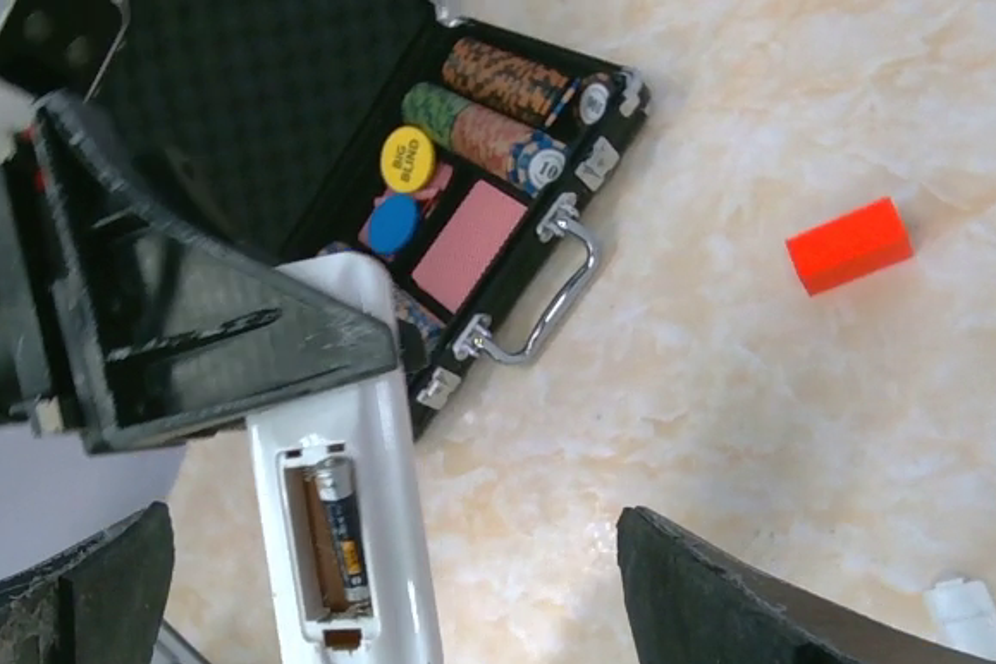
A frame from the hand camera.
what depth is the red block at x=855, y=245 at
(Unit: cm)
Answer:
Depth: 36.9 cm.
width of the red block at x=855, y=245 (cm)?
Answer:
Something like 3.2 cm.
